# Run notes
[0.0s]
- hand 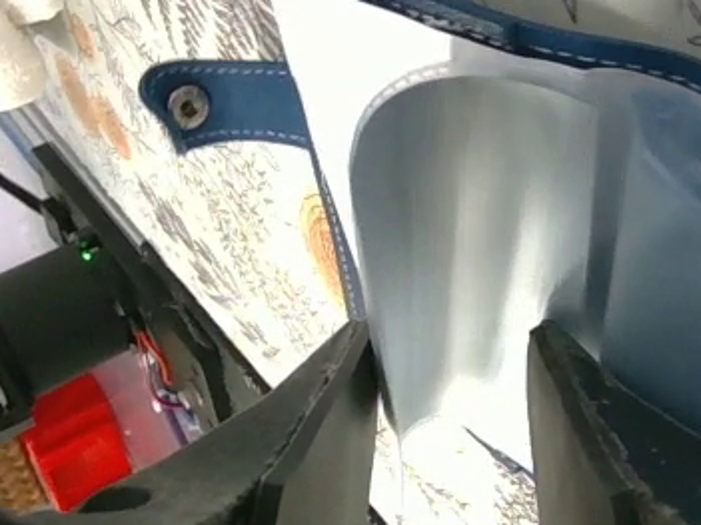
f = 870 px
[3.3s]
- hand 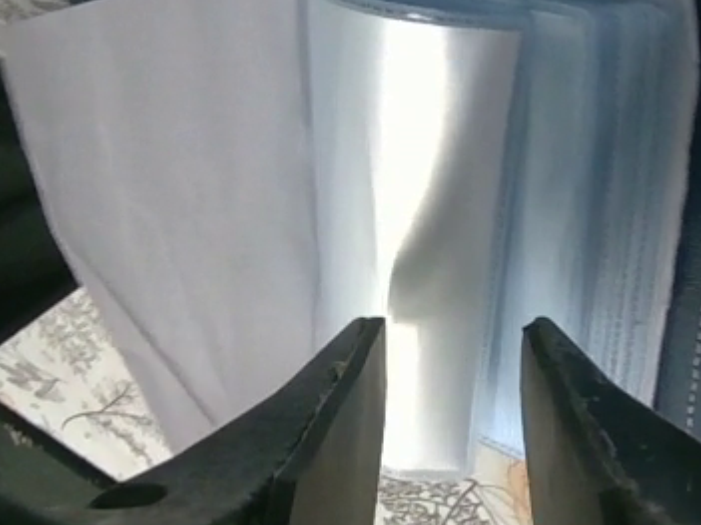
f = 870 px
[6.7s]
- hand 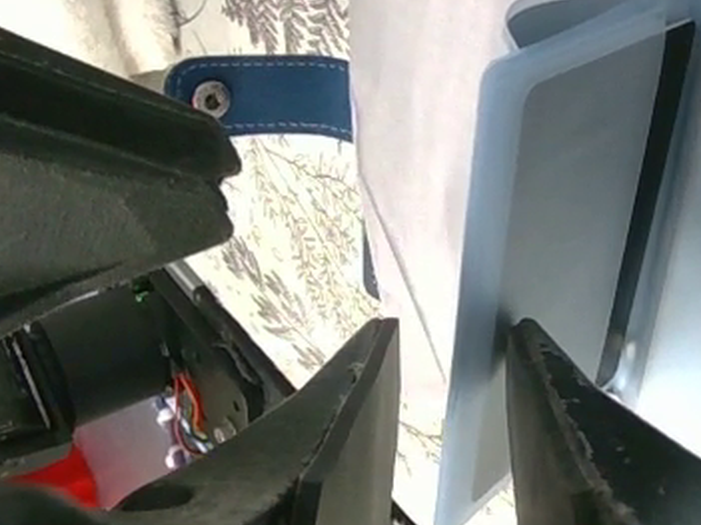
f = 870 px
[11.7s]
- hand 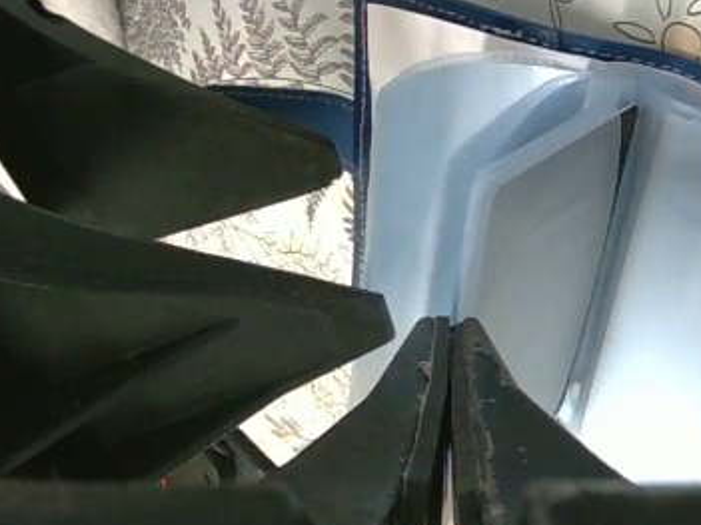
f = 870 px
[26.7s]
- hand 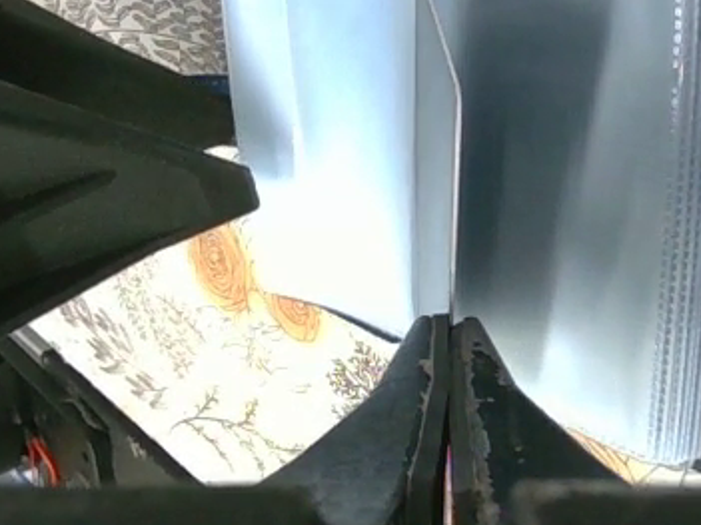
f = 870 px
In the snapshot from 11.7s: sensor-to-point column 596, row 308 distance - 20 centimeters
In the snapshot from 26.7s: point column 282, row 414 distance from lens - 30 centimeters
